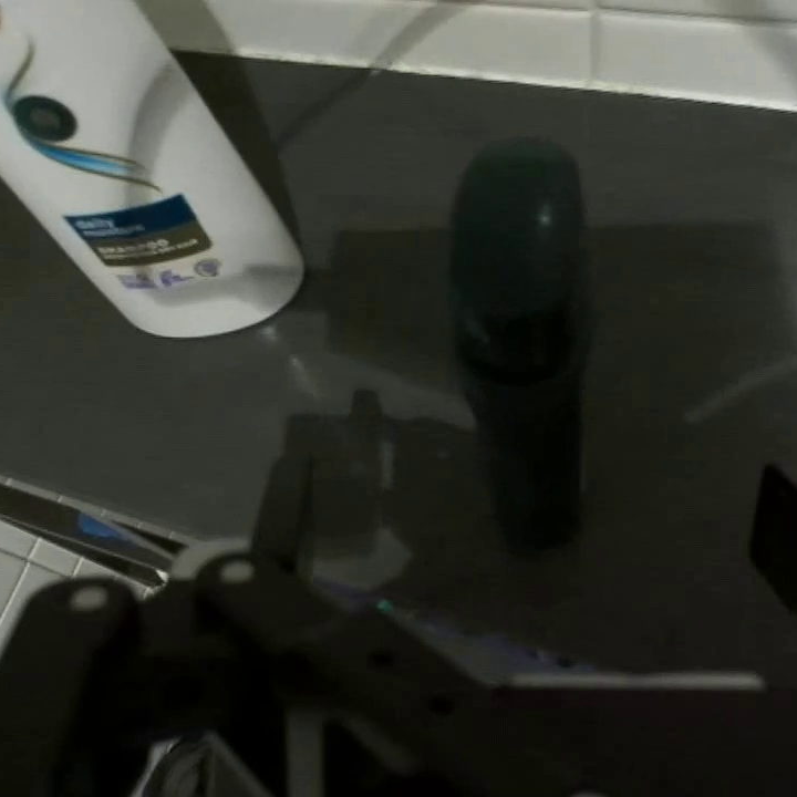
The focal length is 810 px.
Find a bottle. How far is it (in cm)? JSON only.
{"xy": [52, 75], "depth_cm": 20.4}
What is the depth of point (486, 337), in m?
0.140
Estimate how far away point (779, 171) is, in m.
0.298
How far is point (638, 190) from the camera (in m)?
0.307
